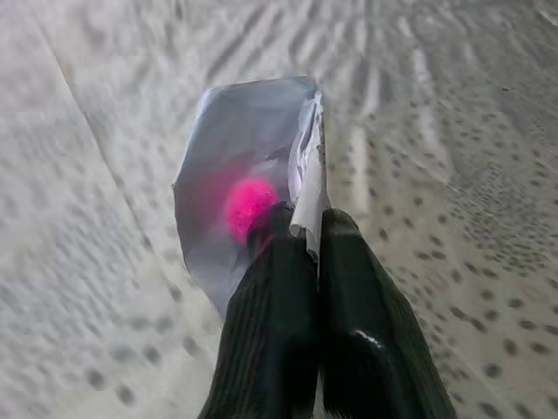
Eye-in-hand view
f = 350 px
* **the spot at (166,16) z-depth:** 17 inches.
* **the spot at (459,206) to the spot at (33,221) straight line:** 10 inches.
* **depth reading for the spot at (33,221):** 8 inches.
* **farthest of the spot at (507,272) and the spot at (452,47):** The spot at (452,47).
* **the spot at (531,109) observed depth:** 14 inches.
